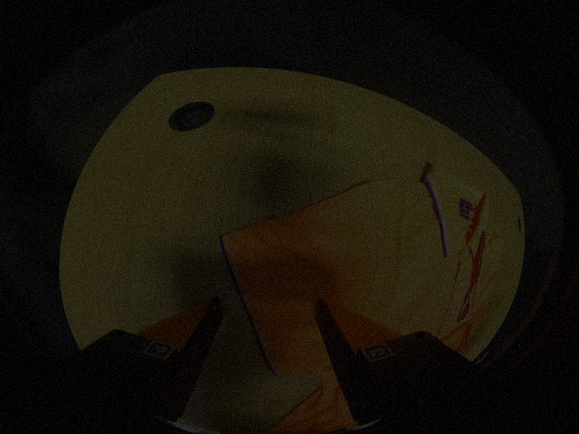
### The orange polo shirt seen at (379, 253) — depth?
Approx. 0.156 metres.

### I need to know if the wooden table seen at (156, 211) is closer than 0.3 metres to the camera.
Yes.

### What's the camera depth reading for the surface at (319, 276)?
Approx. 0.150 metres.

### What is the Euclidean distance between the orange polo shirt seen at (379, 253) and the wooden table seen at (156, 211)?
Approx. 0.201 metres.

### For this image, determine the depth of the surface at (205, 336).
Approx. 0.092 metres.

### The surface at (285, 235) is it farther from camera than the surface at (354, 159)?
No.

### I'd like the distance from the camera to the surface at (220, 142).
Approx. 0.164 metres.

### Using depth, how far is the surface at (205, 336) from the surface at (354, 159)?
Approx. 0.212 metres.

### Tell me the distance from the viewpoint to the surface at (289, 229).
Approx. 0.155 metres.

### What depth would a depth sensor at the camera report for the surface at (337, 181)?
Approx. 0.171 metres.

